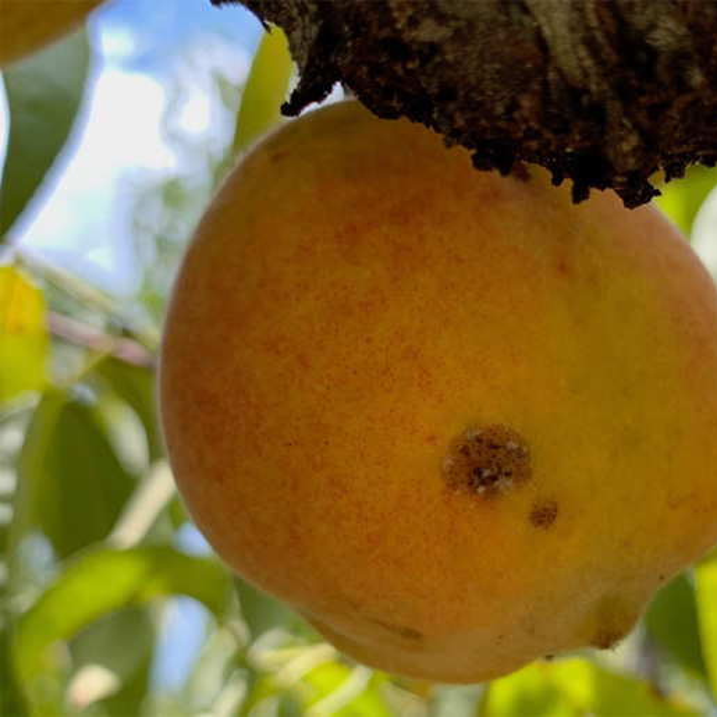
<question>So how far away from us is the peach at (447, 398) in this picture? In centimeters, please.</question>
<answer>17.0cm.</answer>
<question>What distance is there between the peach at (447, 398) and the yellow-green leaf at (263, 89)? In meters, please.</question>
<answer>0.088m.</answer>
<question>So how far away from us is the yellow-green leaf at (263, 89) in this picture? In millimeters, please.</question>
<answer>241mm.</answer>
